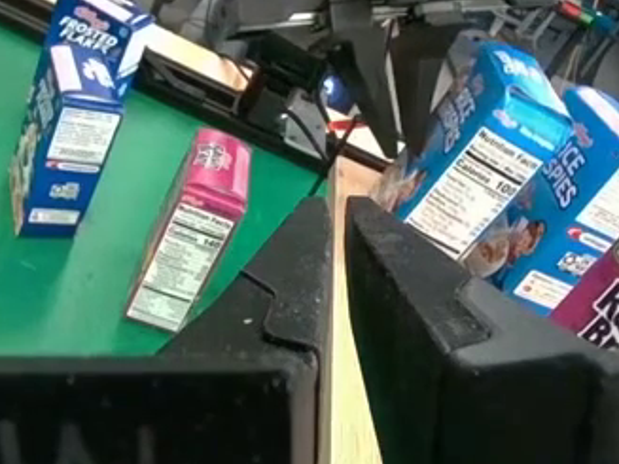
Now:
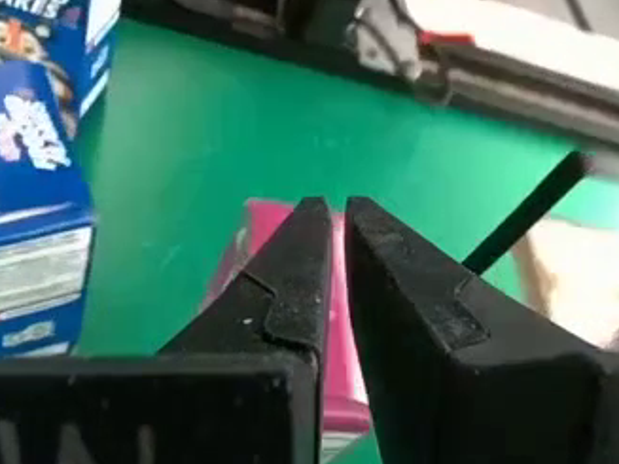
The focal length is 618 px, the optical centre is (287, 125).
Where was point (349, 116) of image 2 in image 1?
[273, 174]
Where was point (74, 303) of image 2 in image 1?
[93, 176]
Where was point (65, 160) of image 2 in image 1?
[111, 86]
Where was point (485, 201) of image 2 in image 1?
hidden
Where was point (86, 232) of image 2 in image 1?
[115, 118]
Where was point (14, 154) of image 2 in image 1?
[89, 77]
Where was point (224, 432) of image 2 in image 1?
on the gripper
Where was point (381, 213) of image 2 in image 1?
on the gripper
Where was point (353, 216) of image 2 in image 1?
on the gripper
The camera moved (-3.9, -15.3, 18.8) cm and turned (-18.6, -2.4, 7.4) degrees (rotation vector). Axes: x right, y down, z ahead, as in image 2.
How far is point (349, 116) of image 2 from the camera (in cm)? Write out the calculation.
Same point in image 1: (273, 174)
Lens distortion: small
With the camera's turn undone = (273, 174) rotated by (18.6, 2.4, -7.4) degrees = (292, -30)
Shift in y = -30 − 116 = -146 px
Pixels from centre = -30 − 125 = -155 px
Depth = (focal length × move down − pixels from centre × move ahead) ÷ shift = (618 × (-15.3) − (-155) × 18.8) ÷ (-146) = (-9455.4 − (-2914)) ÷ (-146) = -6541.4 ÷ (-146) = 44.8 cm
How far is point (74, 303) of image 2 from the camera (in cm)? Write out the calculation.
Same point in image 1: (93, 176)
Lens distortion: small
With the camera's turn undone = (93, 176) rotated by (18.6, 2.4, -7.4) degrees = (113, -3)
Shift in y = -3 − 303 = -306 px
Pixels from centre = -3 − 125 = -128 px
Depth = (focal length × move down − pixels from centre × move ahead) ÷ shift = (618 × (-15.3) − (-128) × 18.8) ÷ (-306) = (-9455.4 − (-2406.4)) ÷ (-306) = -7049 ÷ (-306) = 23.0 cm
